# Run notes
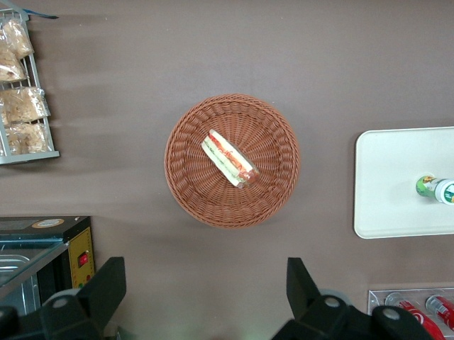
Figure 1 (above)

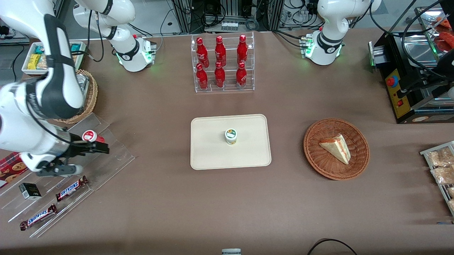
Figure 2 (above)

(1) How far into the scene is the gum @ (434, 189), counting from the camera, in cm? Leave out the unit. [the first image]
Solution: 57.9
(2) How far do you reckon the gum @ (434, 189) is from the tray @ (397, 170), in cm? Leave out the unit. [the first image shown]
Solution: 8.1
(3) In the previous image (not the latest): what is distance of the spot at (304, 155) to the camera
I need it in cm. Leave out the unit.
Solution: 62.5
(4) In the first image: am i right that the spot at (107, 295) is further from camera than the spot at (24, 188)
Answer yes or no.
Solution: No
